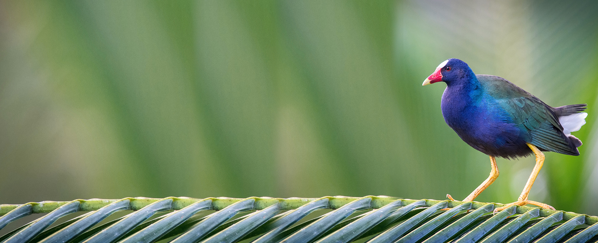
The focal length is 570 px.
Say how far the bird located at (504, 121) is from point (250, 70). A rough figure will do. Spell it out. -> two feet
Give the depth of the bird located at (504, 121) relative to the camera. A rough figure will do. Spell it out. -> three feet
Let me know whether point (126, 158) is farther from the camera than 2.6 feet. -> yep
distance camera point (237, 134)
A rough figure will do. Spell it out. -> four feet
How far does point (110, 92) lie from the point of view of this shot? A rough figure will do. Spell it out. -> four feet
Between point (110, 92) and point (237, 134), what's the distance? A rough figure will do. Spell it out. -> one foot
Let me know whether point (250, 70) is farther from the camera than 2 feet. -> yep
